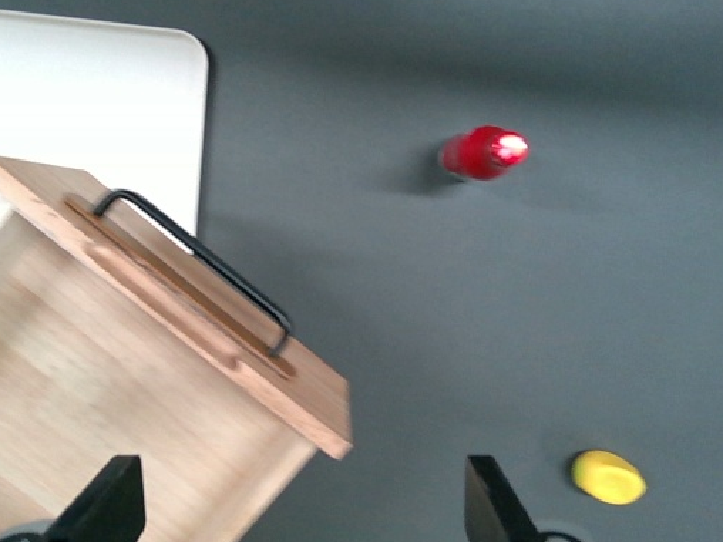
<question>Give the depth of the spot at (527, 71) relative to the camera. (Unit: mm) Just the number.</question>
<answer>632</answer>
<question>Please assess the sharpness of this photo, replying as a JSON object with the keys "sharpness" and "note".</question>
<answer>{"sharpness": "soft", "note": "The image is somewhat blurred, and fine detail is not crisp."}</answer>
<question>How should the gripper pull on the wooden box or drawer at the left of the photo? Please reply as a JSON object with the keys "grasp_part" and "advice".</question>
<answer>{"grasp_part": "black handle", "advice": "Close the jaws around the middle of the bar and pull steadily, straight away from the wooden panel."}</answer>
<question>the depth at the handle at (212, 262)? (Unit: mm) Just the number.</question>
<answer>383</answer>
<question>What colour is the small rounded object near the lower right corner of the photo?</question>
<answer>Bright yellow.</answer>
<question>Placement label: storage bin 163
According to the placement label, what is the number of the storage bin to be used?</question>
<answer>The storage bin to be used is number 163.</answer>
